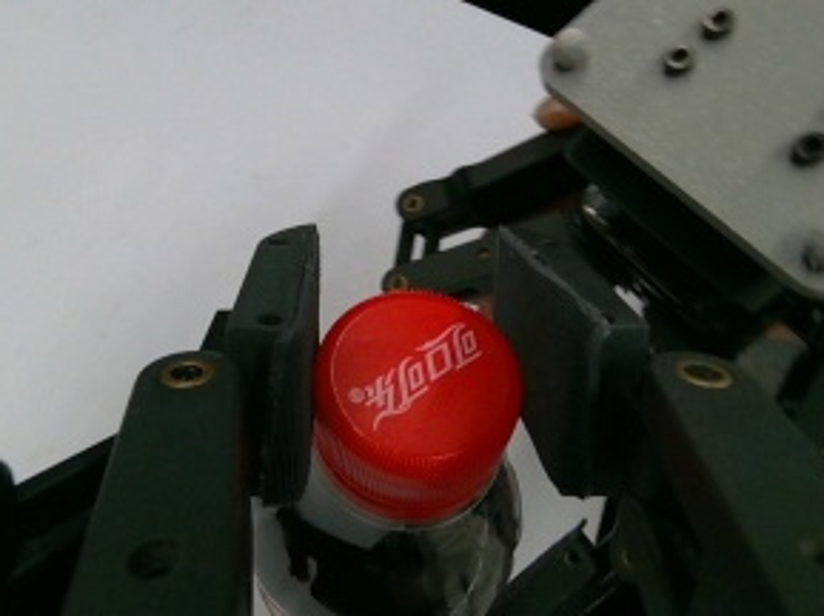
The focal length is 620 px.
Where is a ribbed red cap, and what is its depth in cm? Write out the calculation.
Location: (417, 394)
Opposite edges: (417, 295), (417, 520)
Size in the image = 520 - 295 = 225 px
Physical size ≈ 3.3 cm
Depth = focal length * physical size / size in the image = 620 * 3.3 / 225 = 9.1 cm
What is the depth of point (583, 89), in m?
0.105
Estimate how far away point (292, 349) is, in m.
0.078
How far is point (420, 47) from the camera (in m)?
0.432
